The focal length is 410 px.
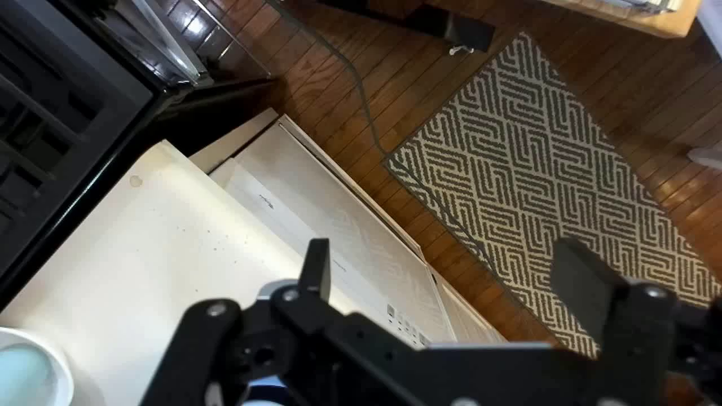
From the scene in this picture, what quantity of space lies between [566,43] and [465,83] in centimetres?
32.2

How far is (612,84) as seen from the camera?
1.310 meters

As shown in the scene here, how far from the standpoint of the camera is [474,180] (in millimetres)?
1400

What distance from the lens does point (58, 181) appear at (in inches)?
15.56

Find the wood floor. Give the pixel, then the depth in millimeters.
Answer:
(316, 101), 1309 millimeters

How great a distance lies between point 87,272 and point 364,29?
3.423ft

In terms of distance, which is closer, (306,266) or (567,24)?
(306,266)

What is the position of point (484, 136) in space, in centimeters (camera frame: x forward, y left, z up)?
(135.2, -39.4, 22.8)

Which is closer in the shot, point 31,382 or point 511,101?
point 31,382

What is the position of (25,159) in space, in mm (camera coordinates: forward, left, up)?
(385, 314, 43)

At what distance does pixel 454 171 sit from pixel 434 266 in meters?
0.364

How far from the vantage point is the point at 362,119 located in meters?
1.328

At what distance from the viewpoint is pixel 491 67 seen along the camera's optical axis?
1286 mm

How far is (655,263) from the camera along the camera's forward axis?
1534mm

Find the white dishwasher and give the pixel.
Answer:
[350,232]

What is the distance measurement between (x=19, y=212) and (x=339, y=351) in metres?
0.455

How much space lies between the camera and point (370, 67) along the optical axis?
128.0cm

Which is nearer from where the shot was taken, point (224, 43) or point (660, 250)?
point (224, 43)

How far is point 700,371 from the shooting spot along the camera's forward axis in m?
0.113

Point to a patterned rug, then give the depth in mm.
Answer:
(519,170), 1392 mm
